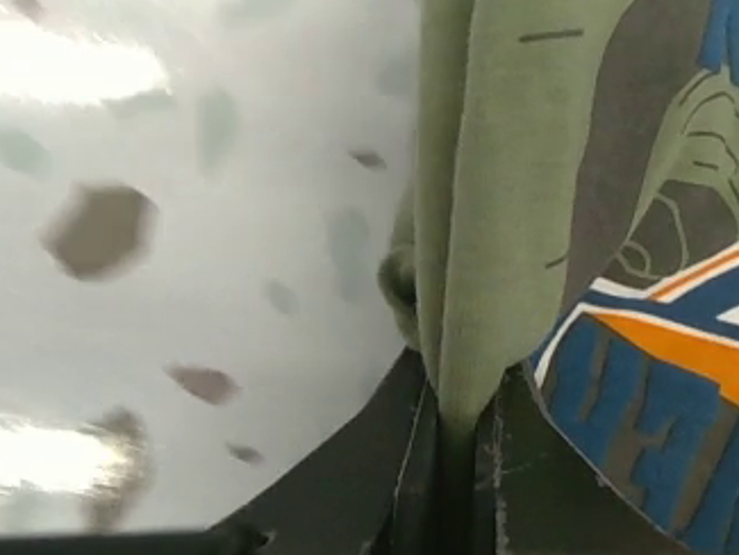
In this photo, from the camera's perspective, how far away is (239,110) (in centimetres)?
16.6

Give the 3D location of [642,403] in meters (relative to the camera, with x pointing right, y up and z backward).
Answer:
(0.045, -0.021, -0.143)

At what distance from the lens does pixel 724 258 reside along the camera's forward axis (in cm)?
14.2

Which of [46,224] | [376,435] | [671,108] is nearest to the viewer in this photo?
[376,435]

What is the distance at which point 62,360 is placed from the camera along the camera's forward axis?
0.562 feet

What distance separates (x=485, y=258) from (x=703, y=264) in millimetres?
47

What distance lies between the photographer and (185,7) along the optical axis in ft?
0.534

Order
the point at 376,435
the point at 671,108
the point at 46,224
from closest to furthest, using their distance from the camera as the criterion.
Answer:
1. the point at 376,435
2. the point at 671,108
3. the point at 46,224

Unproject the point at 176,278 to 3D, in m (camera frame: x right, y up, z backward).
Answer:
(-0.035, 0.000, -0.170)

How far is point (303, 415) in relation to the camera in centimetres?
17.6

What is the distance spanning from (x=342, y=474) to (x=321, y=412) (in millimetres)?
85

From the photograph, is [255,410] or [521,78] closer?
[521,78]

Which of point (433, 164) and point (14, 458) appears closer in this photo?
point (433, 164)

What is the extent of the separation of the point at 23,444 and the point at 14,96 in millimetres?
62

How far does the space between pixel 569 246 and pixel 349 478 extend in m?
0.052

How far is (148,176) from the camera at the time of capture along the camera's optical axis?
167 millimetres

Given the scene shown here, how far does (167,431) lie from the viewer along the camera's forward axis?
0.175 m

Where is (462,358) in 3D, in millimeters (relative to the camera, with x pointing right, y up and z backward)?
(13, -11, -119)

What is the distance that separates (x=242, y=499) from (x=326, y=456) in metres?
0.086

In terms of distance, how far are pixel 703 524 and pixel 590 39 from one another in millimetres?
85

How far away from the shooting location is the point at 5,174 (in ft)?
0.542

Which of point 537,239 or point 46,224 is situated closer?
point 537,239

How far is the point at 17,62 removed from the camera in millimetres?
162
